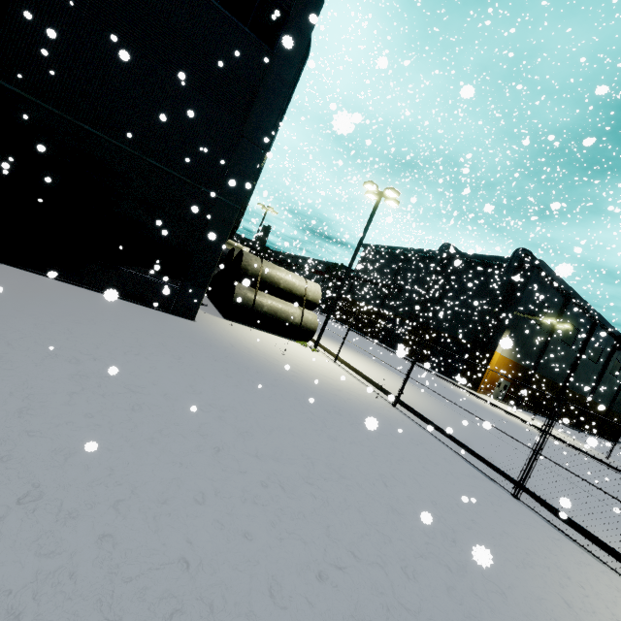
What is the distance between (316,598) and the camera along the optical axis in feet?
10.9

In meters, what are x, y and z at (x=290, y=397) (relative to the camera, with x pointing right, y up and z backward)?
(-0.58, -2.52, -9.00)

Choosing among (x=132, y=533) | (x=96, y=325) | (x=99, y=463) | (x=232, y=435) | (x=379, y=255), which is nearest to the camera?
(x=132, y=533)

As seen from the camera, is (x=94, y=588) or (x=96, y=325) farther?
(x=96, y=325)

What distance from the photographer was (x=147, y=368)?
6988 mm

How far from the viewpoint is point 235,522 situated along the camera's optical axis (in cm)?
386

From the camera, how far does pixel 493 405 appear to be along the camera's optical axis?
3027 cm

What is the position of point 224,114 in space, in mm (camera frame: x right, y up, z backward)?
(-3278, 7500, -11852)

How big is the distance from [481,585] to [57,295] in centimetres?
1188

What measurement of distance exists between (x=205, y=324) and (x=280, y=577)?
1097 cm

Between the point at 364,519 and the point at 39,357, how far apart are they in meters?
6.29

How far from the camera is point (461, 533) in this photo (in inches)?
228

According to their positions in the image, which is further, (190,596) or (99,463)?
(99,463)

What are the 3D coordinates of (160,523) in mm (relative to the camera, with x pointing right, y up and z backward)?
(-1653, -2349, -3424)

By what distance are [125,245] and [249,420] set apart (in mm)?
8856

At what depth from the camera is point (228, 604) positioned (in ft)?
9.54

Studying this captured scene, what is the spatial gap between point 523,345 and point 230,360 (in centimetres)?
3907

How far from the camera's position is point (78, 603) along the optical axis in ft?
8.07

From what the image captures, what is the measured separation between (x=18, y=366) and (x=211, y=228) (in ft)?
27.8

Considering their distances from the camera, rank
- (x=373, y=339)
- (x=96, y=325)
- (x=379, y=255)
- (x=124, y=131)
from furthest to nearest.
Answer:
(x=379, y=255) → (x=373, y=339) → (x=124, y=131) → (x=96, y=325)

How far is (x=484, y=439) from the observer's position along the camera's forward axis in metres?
13.6

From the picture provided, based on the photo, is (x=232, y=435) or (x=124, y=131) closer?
(x=232, y=435)

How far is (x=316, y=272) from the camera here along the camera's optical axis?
238 ft
